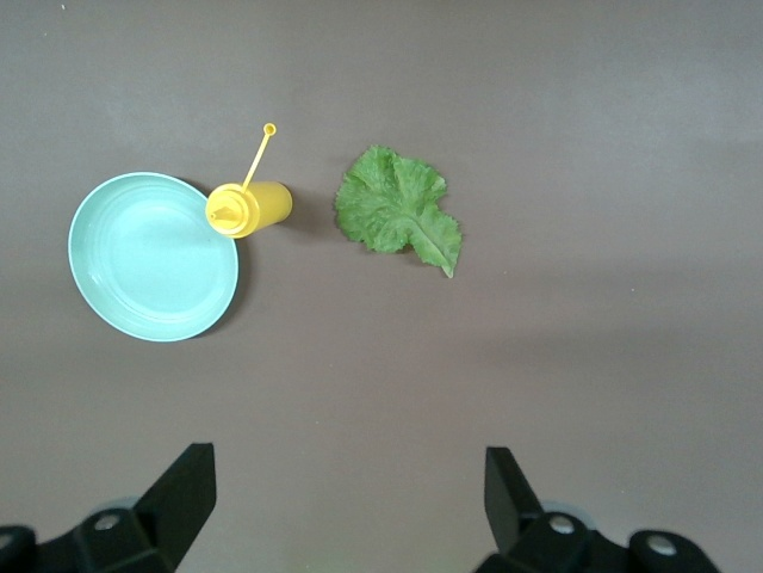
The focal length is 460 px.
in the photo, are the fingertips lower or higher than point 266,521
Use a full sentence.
In the photo, the fingertips appear higher than point 266,521.

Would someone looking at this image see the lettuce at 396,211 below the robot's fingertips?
No.

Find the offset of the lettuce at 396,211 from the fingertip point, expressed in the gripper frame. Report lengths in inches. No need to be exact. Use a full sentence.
The TCP reaches the lettuce at 396,211 after a tool-frame translation of 1 inch to the right, 4 inches up and 15 inches forward.

